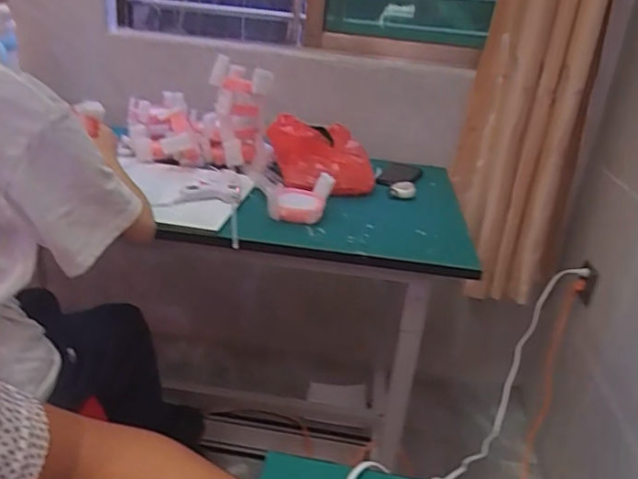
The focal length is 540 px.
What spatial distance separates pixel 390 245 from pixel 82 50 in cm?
107.7

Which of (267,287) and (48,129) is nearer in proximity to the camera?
(48,129)

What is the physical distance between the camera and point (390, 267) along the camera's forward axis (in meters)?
0.905

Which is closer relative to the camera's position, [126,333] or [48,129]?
[48,129]

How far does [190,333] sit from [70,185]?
1195mm

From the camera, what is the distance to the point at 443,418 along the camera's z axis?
1801 mm

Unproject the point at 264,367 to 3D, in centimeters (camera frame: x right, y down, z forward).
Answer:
(-18.7, 43.9, 186.6)

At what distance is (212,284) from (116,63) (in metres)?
0.694

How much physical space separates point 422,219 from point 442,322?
618 millimetres

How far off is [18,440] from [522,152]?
56.22 inches

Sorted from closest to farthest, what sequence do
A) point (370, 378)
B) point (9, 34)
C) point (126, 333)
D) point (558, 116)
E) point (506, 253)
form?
point (126, 333)
point (9, 34)
point (558, 116)
point (506, 253)
point (370, 378)

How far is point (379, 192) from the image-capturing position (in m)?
1.193

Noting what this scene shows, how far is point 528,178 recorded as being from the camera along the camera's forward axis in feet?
4.963

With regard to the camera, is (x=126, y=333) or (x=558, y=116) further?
(x=558, y=116)

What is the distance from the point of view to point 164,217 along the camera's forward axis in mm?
986

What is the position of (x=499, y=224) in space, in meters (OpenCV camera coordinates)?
(0.518, -0.043, 1.560)

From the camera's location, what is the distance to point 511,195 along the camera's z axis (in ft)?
5.100

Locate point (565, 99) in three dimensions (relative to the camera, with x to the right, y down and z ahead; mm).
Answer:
(622, -353, 1371)

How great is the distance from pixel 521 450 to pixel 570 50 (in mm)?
1109

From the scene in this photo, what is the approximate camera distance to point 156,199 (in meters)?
1.046

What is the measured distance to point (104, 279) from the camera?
1780 millimetres

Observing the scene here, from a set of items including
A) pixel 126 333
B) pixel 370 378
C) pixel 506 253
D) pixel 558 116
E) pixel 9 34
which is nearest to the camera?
pixel 126 333

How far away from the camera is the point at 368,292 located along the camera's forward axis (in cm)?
154.1
